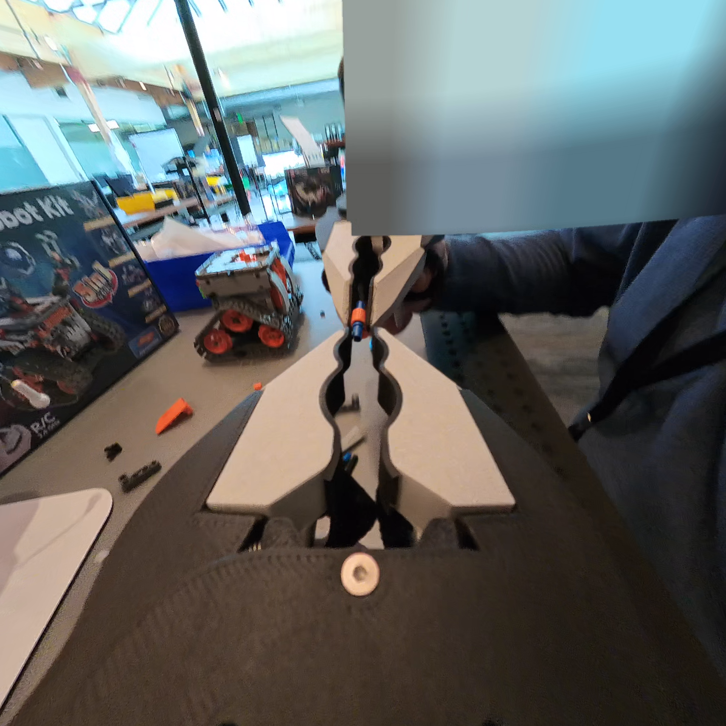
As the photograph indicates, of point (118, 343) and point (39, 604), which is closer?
point (39, 604)

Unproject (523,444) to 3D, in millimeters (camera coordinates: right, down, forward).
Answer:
(40, 21, 76)

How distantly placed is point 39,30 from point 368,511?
25.759ft

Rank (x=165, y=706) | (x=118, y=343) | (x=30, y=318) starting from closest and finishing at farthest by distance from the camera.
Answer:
(x=165, y=706)
(x=30, y=318)
(x=118, y=343)

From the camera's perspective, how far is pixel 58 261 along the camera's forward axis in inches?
13.82

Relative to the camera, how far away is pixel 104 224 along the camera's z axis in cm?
40.2

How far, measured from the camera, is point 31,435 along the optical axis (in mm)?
323

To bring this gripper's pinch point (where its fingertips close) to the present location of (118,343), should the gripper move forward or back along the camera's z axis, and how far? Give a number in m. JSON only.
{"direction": "forward", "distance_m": 0.263}

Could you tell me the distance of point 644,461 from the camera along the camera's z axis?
8.14 inches

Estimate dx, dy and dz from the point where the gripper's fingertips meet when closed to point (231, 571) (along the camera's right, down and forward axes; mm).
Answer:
(-21, 49, -102)

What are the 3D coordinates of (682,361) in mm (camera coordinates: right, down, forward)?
(199, -1, 190)

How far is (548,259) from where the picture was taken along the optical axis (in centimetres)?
36.2

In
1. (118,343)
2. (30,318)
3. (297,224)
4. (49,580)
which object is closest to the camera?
(49,580)

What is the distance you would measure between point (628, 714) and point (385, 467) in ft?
0.156

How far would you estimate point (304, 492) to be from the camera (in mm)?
67

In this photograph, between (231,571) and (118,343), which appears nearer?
(231,571)

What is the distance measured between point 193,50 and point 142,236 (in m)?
1.476

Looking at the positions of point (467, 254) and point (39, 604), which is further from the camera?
point (467, 254)

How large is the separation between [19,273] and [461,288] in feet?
1.547

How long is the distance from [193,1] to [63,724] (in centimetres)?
763.9

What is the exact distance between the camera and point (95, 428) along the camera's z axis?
1.124ft

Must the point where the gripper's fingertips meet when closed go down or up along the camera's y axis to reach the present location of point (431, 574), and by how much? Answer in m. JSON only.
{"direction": "down", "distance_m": 0.050}

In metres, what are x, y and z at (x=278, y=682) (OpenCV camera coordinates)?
(-0.011, 0.041, 0.039)

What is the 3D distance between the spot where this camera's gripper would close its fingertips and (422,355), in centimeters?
24.2

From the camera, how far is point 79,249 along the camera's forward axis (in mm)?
372

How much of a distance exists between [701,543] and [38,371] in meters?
0.570

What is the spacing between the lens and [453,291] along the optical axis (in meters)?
0.344
